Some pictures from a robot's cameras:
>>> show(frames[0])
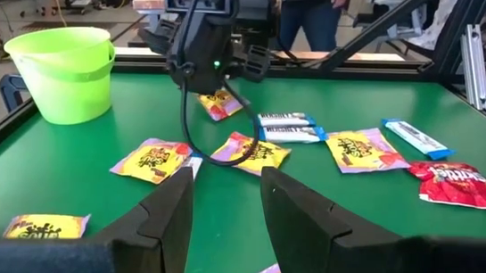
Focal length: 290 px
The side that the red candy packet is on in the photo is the right.
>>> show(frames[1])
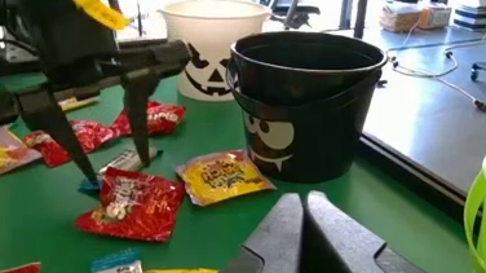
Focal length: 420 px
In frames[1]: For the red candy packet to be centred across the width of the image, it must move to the right.
